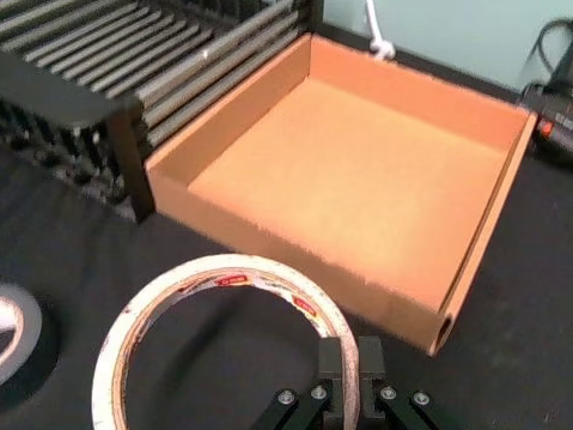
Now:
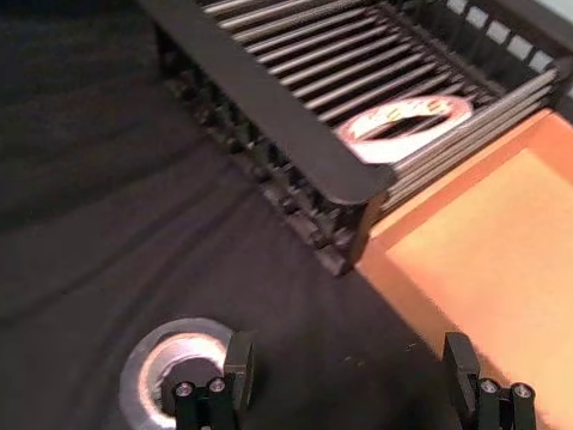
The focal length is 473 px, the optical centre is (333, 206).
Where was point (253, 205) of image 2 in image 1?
[45, 189]
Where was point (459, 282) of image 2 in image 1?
[258, 193]
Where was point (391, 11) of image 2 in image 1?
out of view
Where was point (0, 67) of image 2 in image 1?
out of view
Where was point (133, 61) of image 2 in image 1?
out of view
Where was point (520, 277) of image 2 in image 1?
[314, 174]
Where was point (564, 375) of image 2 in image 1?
[363, 236]
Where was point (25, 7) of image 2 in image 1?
out of view
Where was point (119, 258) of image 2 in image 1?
out of view
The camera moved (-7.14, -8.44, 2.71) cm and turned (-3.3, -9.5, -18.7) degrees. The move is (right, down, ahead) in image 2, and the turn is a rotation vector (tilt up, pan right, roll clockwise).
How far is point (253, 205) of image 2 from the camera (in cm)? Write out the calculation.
Same point in image 1: (45, 189)
Lens distortion: small
Corrected for the turn = (45, 189) rotated by (3.3, 9.5, 18.7) degrees = (163, 91)
Disparity in y = 91 - 205 = -114 px
Pixels from centre = 91 - 206 = -115 px
Depth = (focal length * move down - pixels from centre * move ahead) / disparity = (473 * (-8.44) - (-115) * 2.71) / (-114) = (-3992.12 - (-311.65)) / (-114) = -3680.47 / (-114) = 32.3 cm
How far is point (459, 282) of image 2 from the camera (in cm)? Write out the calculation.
Same point in image 1: (258, 193)
Lens distortion: small
Corrected for the turn = (258, 193) rotated by (3.3, 9.5, 18.7) degrees = (348, 156)
Disparity in y = 156 - 282 = -126 px
Pixels from centre = 156 - 206 = -50 px
Depth = (focal length * move down - pixels from centre * move ahead) / disparity = (473 * (-8.44) - (-50) * 2.71) / (-126) = (-3992.12 - (-135.5)) / (-126) = -3856.62 / (-126) = 30.6 cm
